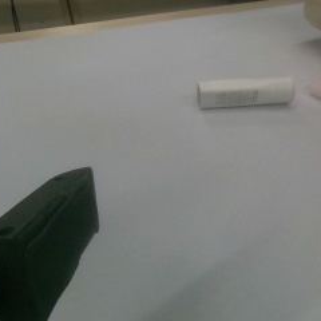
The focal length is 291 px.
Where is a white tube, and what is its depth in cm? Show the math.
Position in the image: (245, 94)
Edge pixels: (197, 95), (294, 90)
Size in the image = sqrt((294 - 197)^2 + (95 - 90)^2) = 97 px
True size: about 9.0 cm
Distance = focal length * true size / size in the image = 291 * 9.0 / 97 = 27.0 cm
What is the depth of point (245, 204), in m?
0.19
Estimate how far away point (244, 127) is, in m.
0.25
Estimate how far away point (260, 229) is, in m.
0.17
